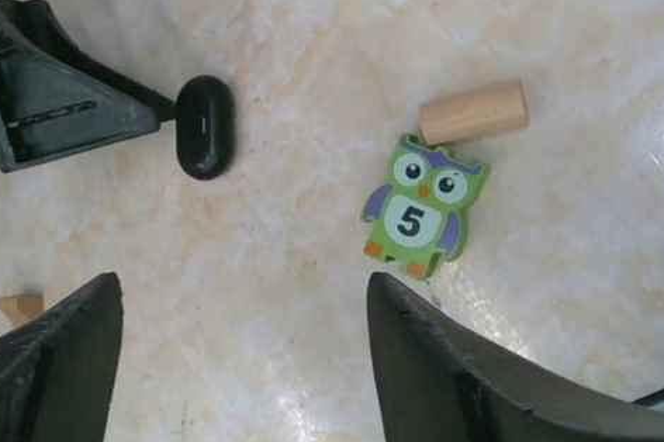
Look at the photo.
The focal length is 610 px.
the wooden cylinder width (real):
23 mm
the wooden cylinder estimated length:
51 mm
